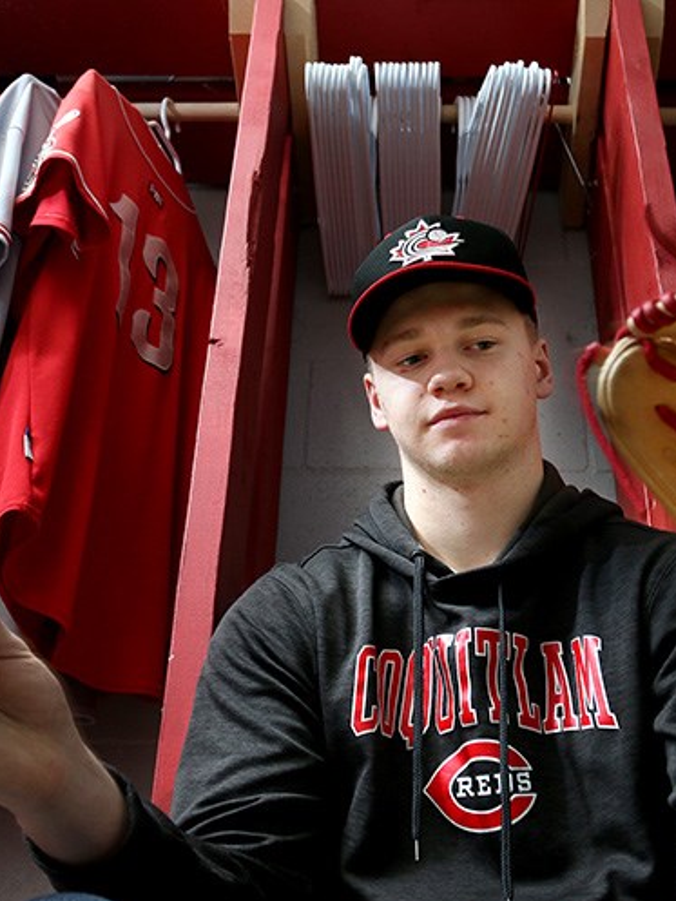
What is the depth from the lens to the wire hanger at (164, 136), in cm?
184.5
